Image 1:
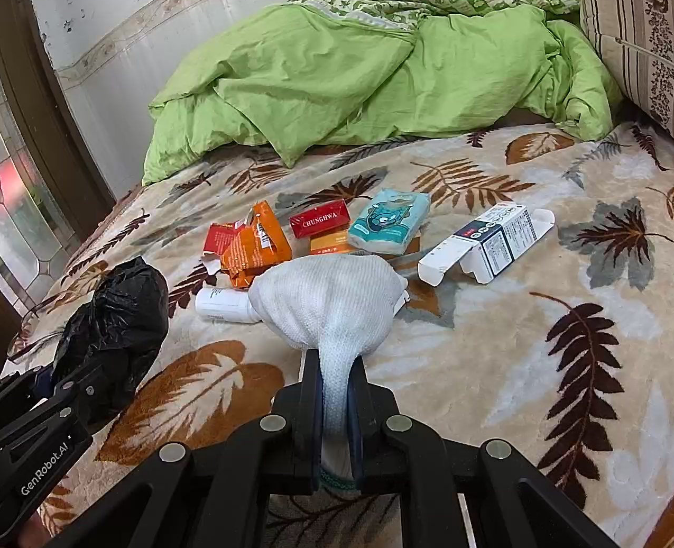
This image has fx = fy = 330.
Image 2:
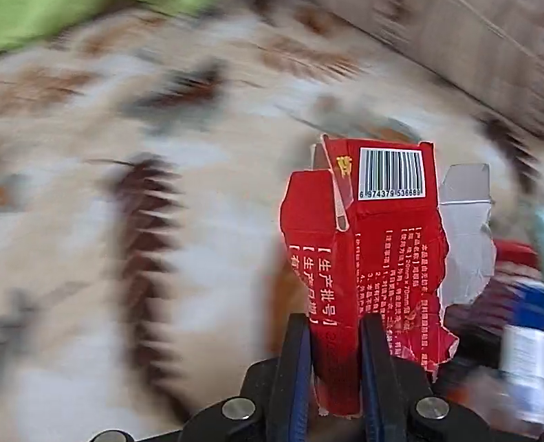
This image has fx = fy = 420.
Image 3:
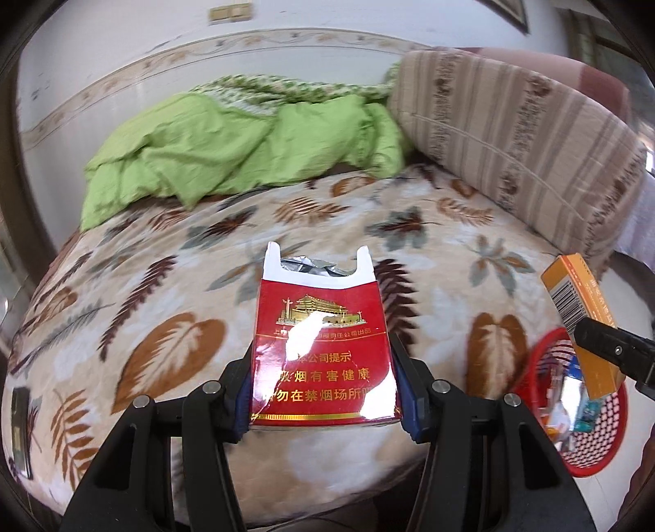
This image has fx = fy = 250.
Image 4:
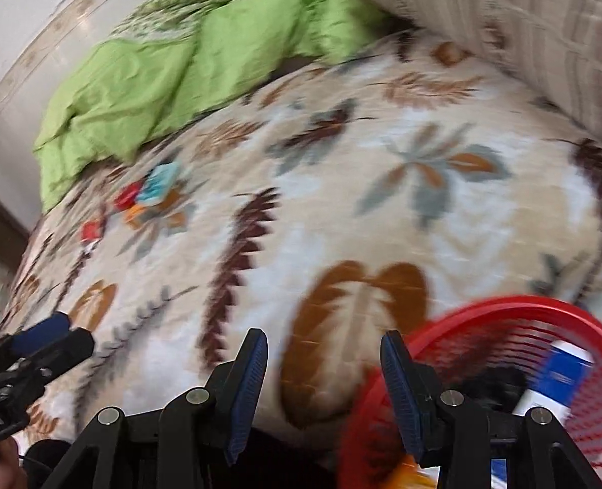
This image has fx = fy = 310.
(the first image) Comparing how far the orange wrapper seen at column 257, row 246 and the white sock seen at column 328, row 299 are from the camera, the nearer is the white sock.
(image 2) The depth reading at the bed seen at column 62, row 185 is 33 centimetres.
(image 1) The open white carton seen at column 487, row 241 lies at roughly 24 centimetres from the camera.
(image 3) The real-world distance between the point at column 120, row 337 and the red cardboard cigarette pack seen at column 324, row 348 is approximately 33 centimetres.
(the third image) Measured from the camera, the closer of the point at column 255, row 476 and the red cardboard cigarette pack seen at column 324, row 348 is the red cardboard cigarette pack seen at column 324, row 348.
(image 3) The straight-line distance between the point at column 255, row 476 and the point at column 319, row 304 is 17 centimetres.
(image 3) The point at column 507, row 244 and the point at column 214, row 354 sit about 50 centimetres from each other.
